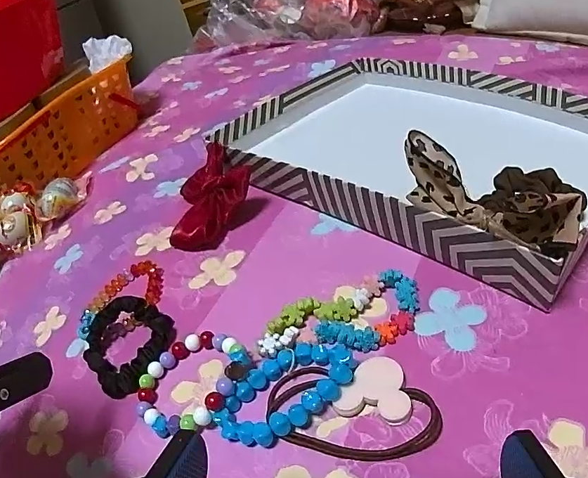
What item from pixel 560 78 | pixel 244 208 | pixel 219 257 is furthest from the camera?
pixel 560 78

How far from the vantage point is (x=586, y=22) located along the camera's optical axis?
0.653 meters

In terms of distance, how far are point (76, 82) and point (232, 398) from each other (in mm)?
567

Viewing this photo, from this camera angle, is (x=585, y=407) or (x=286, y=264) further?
(x=286, y=264)

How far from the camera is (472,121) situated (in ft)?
1.225

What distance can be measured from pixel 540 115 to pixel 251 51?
0.671 metres

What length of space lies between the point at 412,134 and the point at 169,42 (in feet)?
5.173

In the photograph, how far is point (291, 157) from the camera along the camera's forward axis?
15.73 inches

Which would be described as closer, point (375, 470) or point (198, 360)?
point (375, 470)

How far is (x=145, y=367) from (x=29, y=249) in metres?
0.313

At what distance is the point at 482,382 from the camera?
0.178 m

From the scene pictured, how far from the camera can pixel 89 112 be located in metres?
0.583

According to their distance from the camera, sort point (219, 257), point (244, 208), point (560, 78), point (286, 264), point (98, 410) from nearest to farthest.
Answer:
1. point (98, 410)
2. point (286, 264)
3. point (219, 257)
4. point (244, 208)
5. point (560, 78)

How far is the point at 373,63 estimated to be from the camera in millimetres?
480

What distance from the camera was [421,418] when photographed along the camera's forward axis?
0.173 m

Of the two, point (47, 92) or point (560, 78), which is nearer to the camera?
point (560, 78)

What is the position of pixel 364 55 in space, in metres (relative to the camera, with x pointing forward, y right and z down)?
(0.647, 0.103, -0.299)

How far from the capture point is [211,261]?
309 mm

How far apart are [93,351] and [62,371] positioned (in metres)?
0.037

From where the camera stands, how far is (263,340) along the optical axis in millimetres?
221

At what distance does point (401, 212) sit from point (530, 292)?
3.33 inches

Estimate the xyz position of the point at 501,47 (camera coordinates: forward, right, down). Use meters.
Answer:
(0.540, 0.288, -0.295)

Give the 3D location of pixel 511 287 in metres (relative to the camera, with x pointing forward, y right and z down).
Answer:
(0.207, 0.114, 0.023)
